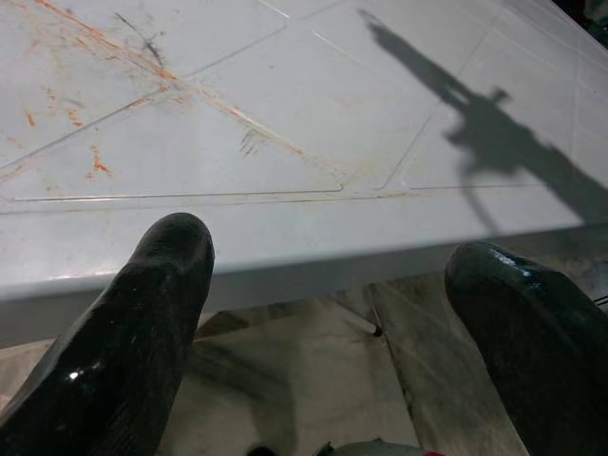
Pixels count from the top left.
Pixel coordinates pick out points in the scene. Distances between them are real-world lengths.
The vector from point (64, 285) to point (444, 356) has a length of 1.03 meters.
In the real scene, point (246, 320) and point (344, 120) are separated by 0.73 meters, point to point.
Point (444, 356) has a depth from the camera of 1.00 meters.
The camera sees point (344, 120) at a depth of 0.23 meters.
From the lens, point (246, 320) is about 0.88 meters away.
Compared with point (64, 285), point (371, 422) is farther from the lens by 0.73 meters.
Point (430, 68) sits 0.31 meters from the camera.
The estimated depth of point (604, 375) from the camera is 0.06 meters.
